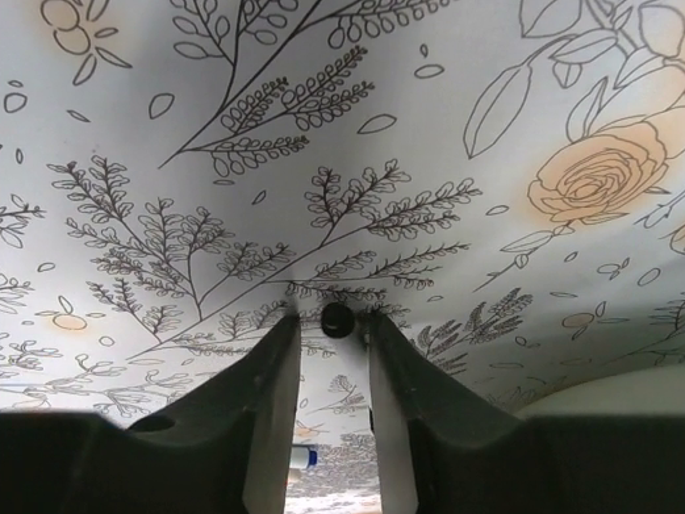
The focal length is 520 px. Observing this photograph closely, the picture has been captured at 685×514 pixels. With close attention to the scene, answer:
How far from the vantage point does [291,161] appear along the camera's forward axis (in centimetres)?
9.7

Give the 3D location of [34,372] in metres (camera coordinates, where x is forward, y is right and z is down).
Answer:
(0.171, -0.103, 0.039)

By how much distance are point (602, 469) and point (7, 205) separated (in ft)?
0.371

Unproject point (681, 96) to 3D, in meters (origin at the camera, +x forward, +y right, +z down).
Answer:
(0.088, 0.058, -0.028)

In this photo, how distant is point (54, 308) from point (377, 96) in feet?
0.347

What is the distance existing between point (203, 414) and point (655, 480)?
0.193ft

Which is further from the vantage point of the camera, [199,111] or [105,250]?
[105,250]

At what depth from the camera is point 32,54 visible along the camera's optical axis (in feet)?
0.252

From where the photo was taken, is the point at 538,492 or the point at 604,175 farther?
the point at 604,175

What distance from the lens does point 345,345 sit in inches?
6.37

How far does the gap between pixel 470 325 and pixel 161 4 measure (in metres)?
0.119

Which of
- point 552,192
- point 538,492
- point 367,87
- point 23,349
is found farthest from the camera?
point 23,349

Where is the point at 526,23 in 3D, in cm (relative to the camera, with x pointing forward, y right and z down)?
(7.6, 2.7, -3.5)

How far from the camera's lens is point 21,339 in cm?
15.1

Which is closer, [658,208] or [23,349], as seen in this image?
[658,208]

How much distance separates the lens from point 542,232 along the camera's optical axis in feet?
0.389

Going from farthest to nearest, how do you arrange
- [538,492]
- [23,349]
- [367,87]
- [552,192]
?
[23,349]
[552,192]
[367,87]
[538,492]

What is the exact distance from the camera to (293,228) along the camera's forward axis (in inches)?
4.46

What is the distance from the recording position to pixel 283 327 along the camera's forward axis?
0.124 m

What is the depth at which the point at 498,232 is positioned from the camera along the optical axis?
0.118 m

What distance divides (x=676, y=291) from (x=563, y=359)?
4.7 centimetres

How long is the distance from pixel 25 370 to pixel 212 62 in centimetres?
14.0

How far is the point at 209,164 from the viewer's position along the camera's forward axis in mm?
97
